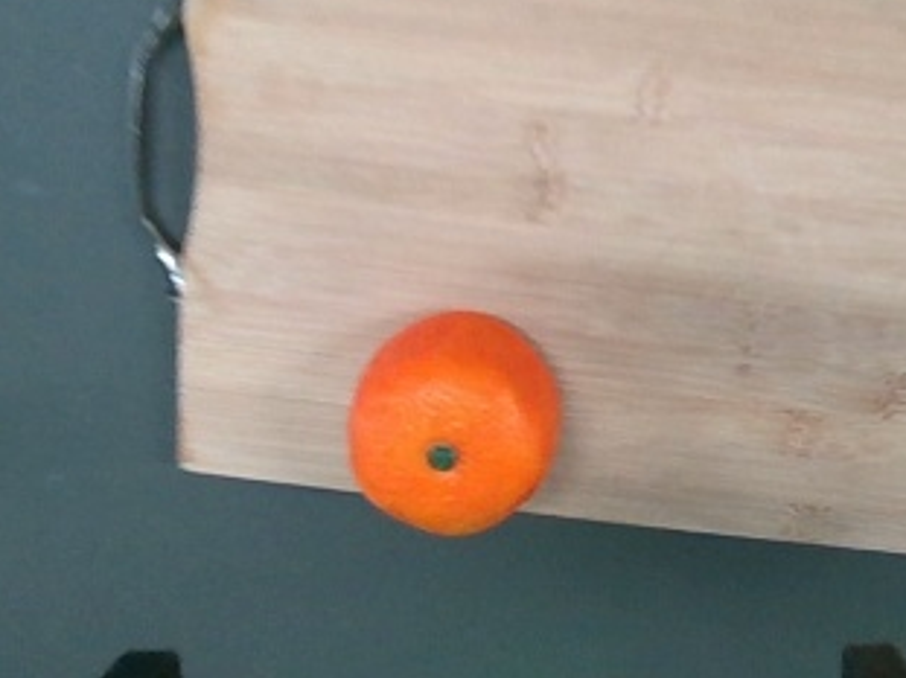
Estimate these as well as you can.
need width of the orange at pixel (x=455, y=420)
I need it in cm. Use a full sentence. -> The orange at pixel (x=455, y=420) is roughly 6.6 centimeters across.
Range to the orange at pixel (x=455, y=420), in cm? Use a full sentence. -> The estimated depth of the orange at pixel (x=455, y=420) from the camera is 34.8 centimeters.
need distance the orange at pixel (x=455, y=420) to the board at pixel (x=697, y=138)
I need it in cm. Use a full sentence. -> The Euclidean distance from the orange at pixel (x=455, y=420) to the board at pixel (x=697, y=138) measures 12.0 centimeters.
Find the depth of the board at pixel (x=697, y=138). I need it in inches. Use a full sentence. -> From where the picture was taken, the board at pixel (x=697, y=138) is about 14.6 inches away.
